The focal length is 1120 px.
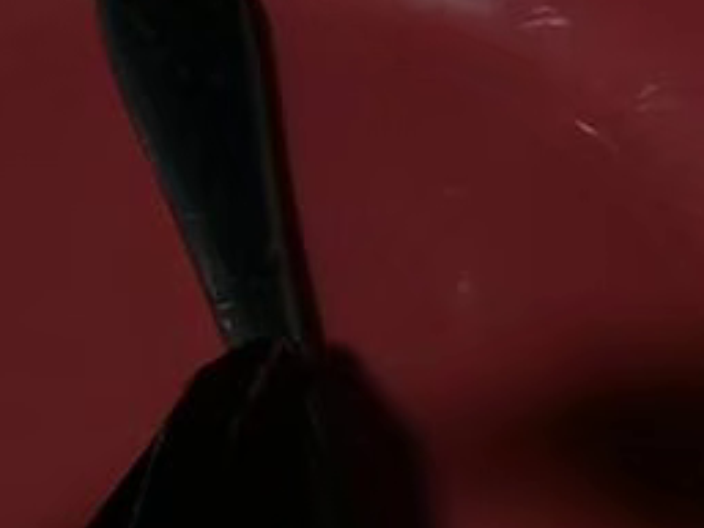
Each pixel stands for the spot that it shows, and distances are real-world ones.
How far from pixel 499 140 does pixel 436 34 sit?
0.052ft

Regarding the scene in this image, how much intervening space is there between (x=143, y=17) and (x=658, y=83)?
5.9cm

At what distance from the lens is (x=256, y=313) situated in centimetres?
11.2

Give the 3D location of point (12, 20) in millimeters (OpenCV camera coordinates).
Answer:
(-41, -30, 139)

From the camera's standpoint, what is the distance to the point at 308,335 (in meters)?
0.12

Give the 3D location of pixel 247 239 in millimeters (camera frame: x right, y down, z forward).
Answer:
(-10, -3, 115)

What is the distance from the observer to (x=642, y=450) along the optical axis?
106 millimetres

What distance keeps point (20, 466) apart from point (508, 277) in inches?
2.09

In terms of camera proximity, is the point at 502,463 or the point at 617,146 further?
the point at 617,146

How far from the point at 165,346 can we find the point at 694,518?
2.16 inches

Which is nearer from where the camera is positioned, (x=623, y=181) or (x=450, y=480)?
(x=450, y=480)

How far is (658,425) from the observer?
0.352 ft

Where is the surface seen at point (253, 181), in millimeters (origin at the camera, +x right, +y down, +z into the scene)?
(-10, -9, 117)

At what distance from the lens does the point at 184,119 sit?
0.12 metres

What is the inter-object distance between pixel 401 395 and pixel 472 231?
0.03 metres

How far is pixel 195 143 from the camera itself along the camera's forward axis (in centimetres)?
11.7

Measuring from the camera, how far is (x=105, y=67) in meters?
0.13

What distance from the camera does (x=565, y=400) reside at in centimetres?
10.9

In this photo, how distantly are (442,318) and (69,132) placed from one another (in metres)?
0.04

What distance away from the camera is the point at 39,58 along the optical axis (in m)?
0.13
